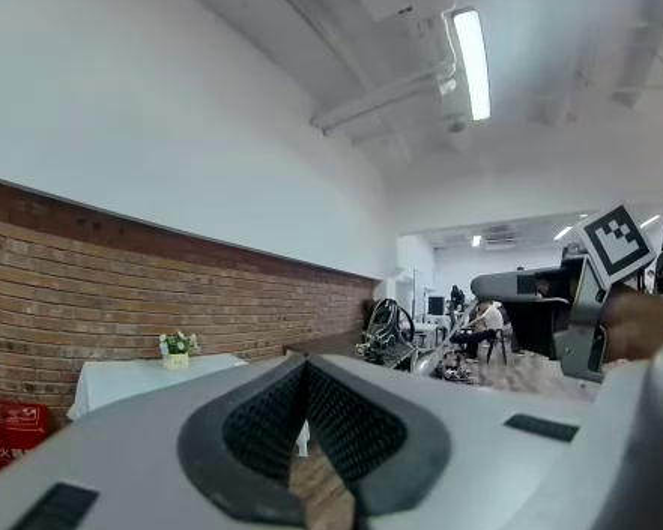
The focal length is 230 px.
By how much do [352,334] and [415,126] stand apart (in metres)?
2.372

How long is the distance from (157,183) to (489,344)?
505.8cm

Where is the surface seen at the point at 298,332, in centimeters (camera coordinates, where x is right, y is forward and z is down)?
(-26.7, 185.0, 56.8)

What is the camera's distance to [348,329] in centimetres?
259.1

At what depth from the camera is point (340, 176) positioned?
2.268 meters

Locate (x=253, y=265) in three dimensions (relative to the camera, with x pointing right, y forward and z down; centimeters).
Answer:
(-52.4, 146.5, 0.4)

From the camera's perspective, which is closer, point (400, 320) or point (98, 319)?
point (98, 319)

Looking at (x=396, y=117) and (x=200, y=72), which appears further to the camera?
(x=396, y=117)

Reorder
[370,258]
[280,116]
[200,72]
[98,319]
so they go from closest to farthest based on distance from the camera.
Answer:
[98,319] < [200,72] < [280,116] < [370,258]

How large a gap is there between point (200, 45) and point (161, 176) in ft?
3.137

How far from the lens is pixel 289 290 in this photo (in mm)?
1768

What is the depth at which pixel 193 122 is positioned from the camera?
93.0 cm

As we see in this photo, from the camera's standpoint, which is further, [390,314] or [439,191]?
[439,191]

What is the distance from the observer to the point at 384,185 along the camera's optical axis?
3.380 m

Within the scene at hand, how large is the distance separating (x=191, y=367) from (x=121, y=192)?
872 mm

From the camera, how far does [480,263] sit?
6314 millimetres

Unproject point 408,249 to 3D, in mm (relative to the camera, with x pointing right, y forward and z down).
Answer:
(1313, 3841, -246)

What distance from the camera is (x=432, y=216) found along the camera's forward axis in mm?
2990

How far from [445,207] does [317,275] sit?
6.743 ft

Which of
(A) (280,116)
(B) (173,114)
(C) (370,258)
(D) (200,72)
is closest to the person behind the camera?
(B) (173,114)

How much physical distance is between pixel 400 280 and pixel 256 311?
2.769m

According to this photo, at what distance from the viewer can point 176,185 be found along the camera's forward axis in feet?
2.914

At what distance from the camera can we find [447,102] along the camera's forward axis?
75.73 inches
